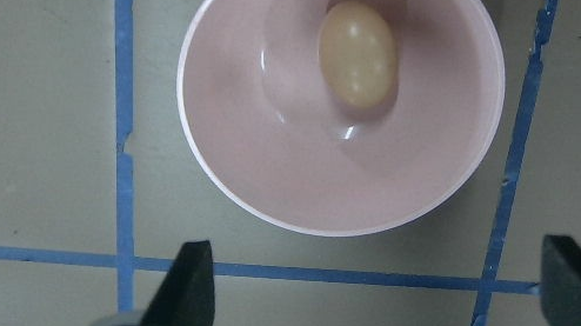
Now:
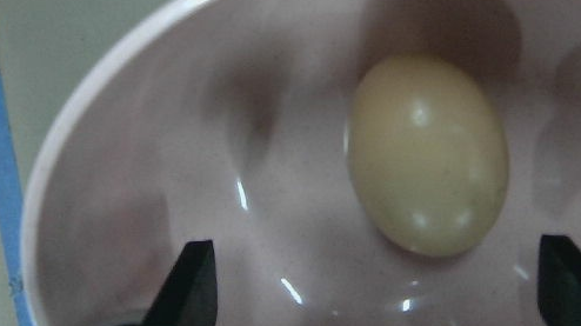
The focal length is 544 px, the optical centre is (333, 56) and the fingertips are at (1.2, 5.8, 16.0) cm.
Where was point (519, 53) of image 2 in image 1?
[409, 8]
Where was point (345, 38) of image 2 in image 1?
out of view
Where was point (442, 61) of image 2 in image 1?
[367, 5]
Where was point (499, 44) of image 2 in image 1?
[398, 3]
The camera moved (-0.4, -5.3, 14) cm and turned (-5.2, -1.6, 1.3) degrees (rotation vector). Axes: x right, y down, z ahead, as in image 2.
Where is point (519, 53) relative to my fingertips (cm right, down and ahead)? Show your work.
In image 1: (409, 8)
Lens distortion: small
Without the rotation = (409, 8) rotated by (5.2, 1.6, -1.3) degrees = (424, -45)
Disparity in y = -45 − 53 = -98 px
Pixels from centre = -45 − 56 = -101 px
Depth = (focal length × move down − pixels from centre × move ahead) / disparity = (544 × (-5.3) − (-101) × 14) / (-98) = (-2883.2 − (-1414)) / (-98) = -1469.2 / (-98) = 15.0 cm
Right of the camera = (x − centre x) × depth / focal length = (519 − 333) × 15.0 / 544 = 5.1 cm
Down from the camera = (y − centre y) × depth / focal length = (53 − 56) × 15.0 / 544 = -0.1 cm
From the fingertips = (right, down, depth) − fingertips = (5.1, -0.1, 15.0) − (1.2, 5.8, 16.0) = (3.9, -5.9, -1.0) cm
Would the fingertips close on that exact spot? no
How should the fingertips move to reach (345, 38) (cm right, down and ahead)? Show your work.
In image 1: out of view, so can't triangulate
Depth by eye ≈ 15.1 cm
Right of the camera = (x − centre x) × depth / focal length = (345 − 333) × 15.1 / 544 = 0.3 cm
Down from the camera = (y − centre y) × depth / focal length = (38 − 56) × 15.1 / 544 = -0.5 cm
From the fingertips = (right, down, depth) − fingertips = (0.3, -0.5, 15.1) − (1.2, 5.8, 16.0) = (-0.9, -6.3, -0.9) cm
Would the fingertips close on that exact spot? no
